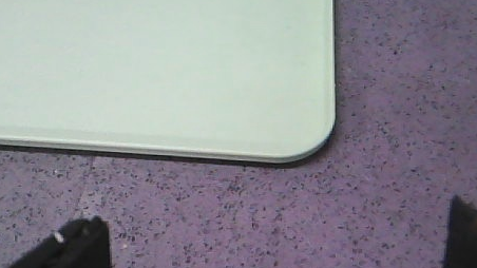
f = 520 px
For this frame, decide whether the end effector is aligned with the tray located at <94, 32> to within 2 inches. Return a boolean. Answer: False
Would the hand remain short of the tray located at <94, 32> following a 5 inches forward move along its axis? Return a boolean. Answer: True
